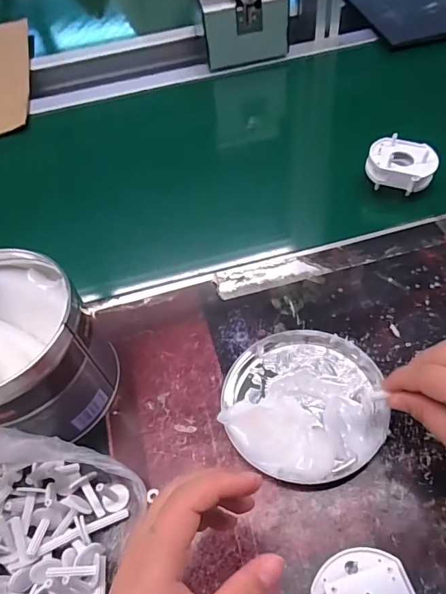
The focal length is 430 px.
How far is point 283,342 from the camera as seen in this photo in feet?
1.229

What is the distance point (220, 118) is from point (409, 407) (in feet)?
2.066

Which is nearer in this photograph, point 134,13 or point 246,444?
point 246,444

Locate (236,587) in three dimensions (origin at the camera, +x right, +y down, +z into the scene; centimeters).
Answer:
(0.6, 13.5, 18.2)

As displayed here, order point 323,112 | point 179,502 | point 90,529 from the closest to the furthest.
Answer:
point 179,502, point 90,529, point 323,112

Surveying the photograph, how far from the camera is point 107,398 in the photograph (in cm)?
35.3

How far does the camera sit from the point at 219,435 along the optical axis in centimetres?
33.0

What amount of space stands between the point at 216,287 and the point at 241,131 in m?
0.469

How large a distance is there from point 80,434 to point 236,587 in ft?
0.657

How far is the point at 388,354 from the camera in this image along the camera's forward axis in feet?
1.174

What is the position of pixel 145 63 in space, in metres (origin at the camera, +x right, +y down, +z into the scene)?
(-0.130, -0.390, 0.807)

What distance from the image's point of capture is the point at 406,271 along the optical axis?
413 millimetres

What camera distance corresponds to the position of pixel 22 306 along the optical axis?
0.355 meters

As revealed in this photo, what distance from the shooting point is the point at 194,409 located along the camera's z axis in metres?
0.348

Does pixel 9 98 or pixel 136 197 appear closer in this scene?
pixel 9 98

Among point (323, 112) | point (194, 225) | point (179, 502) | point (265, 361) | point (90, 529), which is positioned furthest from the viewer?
point (194, 225)

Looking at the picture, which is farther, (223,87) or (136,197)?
(136,197)

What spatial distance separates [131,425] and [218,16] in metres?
0.593

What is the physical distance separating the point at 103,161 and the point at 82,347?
0.570m

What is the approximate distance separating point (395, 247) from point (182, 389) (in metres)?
0.254

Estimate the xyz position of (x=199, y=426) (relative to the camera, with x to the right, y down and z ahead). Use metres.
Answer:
(-0.019, 0.106, 0.337)

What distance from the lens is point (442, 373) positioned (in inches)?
10.04

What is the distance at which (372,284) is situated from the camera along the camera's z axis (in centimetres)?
40.8
